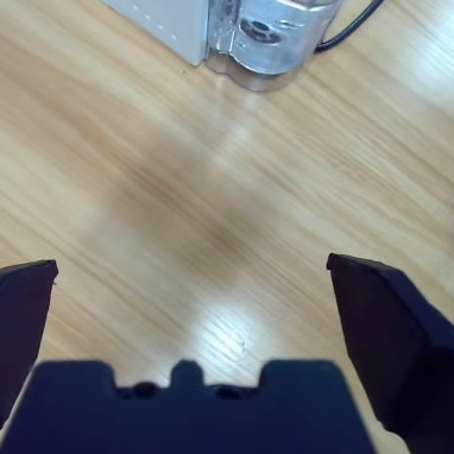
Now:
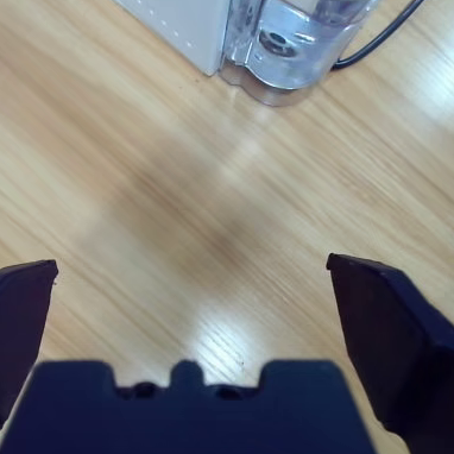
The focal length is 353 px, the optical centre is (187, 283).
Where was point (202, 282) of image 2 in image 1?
[201, 268]
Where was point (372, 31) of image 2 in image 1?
[353, 11]
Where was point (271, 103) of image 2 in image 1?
[258, 89]
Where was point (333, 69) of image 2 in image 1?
[316, 51]
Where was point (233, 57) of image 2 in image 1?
[218, 46]
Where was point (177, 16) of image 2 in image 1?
[161, 9]
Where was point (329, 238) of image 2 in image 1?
[321, 218]
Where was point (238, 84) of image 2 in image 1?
[224, 73]
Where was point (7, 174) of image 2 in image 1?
[6, 174]
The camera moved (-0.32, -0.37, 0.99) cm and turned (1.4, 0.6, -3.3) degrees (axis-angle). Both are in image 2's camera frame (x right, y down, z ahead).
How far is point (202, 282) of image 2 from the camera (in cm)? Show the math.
Same point in image 1: (201, 268)
Lens distortion: small
With the camera's turn undone = (201, 268) rotated by (-1.4, -0.6, 3.3) degrees = (198, 277)
Parallax in y = 277 - 282 = -5 px, too small to triangulate
Estimated depth ≈ 27.3 cm
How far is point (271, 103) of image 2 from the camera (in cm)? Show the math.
Same point in image 1: (258, 89)
Lens distortion: small
With the camera's turn undone = (258, 89) rotated by (-1.4, -0.6, 3.3) degrees = (264, 105)
Parallax in x = 264 - 271 = -7 px, too small to triangulate
Estimated depth ≈ 27.3 cm
